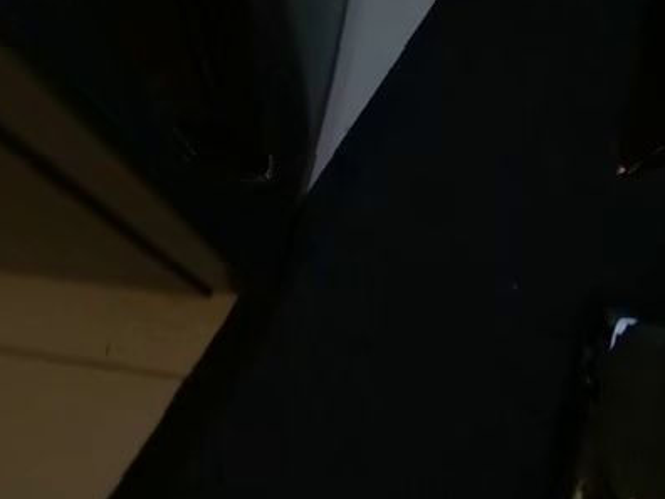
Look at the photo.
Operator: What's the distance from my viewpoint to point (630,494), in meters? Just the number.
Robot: 0.295
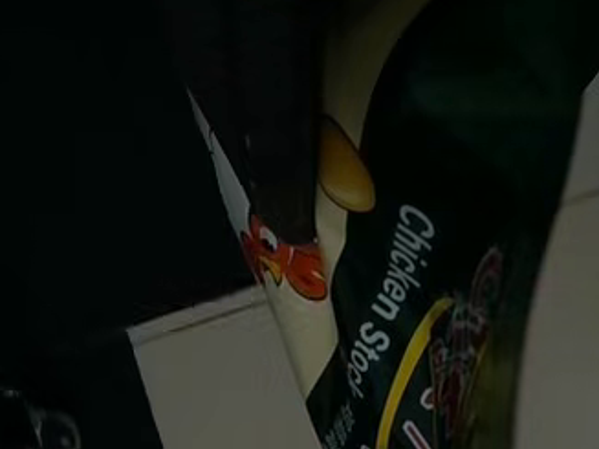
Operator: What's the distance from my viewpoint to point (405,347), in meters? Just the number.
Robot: 0.097
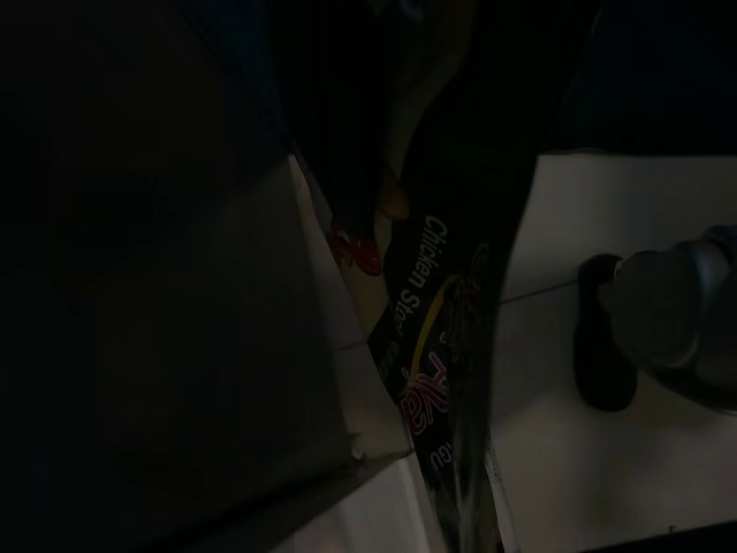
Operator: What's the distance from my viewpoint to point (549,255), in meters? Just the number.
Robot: 0.585
